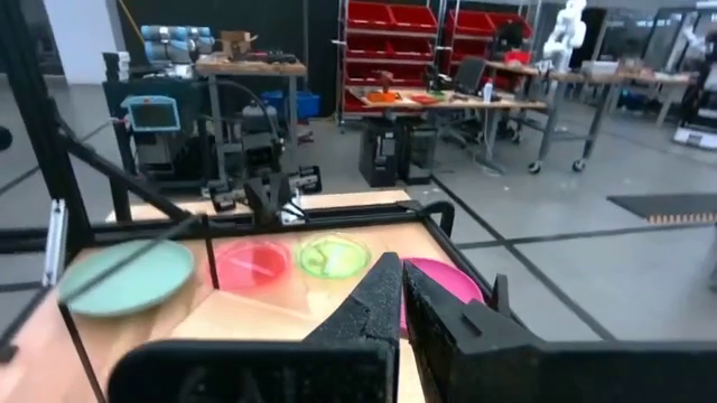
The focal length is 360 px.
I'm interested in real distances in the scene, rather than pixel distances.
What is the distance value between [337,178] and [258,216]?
2.172 m

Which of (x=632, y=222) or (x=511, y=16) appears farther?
(x=511, y=16)

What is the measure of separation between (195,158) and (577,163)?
3507 mm

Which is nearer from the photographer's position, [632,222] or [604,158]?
[632,222]

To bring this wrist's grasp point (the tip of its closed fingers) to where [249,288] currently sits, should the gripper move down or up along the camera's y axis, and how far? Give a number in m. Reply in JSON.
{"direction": "down", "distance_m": 0.127}

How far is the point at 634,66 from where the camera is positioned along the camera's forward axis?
3.633 metres

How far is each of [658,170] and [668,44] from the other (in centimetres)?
189.0

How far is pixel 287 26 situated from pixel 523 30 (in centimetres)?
242.4

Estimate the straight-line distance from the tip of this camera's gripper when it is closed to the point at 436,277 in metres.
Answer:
0.565

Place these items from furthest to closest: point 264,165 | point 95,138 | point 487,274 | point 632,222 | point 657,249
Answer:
point 95,138 > point 632,222 > point 657,249 > point 487,274 > point 264,165

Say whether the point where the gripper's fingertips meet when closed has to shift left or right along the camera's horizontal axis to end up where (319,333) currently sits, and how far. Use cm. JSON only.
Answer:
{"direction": "left", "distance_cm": 1.7}

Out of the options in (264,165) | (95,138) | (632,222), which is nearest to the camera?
(264,165)

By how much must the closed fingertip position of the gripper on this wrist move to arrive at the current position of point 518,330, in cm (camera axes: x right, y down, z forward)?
(1.6, 0.3, -4.7)

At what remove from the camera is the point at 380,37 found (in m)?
3.603

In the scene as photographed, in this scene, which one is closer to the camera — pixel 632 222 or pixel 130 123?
pixel 130 123

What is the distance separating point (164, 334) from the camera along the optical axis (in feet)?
1.706

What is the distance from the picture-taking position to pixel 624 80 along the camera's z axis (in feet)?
10.625

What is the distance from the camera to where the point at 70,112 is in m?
3.571

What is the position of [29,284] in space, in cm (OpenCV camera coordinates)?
(-54.4, 13.6, 59.7)

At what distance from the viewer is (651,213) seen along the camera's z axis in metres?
2.855

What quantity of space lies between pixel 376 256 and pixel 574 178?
132.99 inches

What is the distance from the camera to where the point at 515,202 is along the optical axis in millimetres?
2908

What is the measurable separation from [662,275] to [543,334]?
3.526ft

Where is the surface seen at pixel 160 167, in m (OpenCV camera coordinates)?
(-1.260, -0.224, 2.303)

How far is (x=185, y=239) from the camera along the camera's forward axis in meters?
0.733

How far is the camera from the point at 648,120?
5481 millimetres

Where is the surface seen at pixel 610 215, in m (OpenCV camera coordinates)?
(1.929, 0.098, 2.796)
